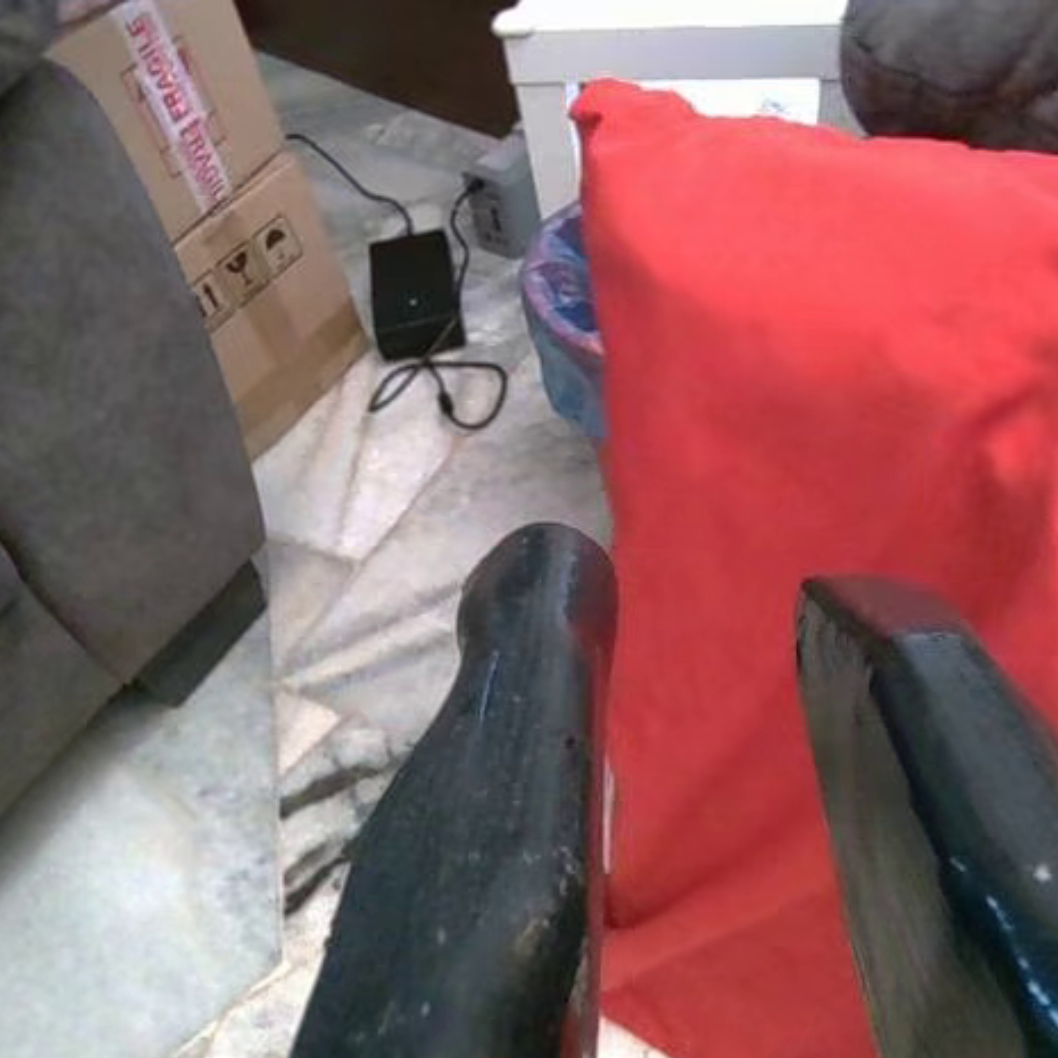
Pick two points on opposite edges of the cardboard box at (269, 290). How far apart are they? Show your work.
Actual size: about 22.3 cm
Edges: (235, 195), (311, 403)
Size in pixels = sqrt((311 - 235)^2 + (403 - 195)^2) = 221 px
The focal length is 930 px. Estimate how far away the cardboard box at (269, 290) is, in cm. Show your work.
Distance from the camera = focal length * actual size / size in pixels = 930 * 22.3 / 221 = 93.8 cm
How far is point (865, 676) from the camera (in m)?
0.074
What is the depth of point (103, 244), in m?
0.564
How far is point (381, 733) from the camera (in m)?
0.747
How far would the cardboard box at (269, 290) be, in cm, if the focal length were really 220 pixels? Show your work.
Distance from the camera = focal length * actual size / size in pixels = 220 * 22.3 / 221 = 22.2 cm
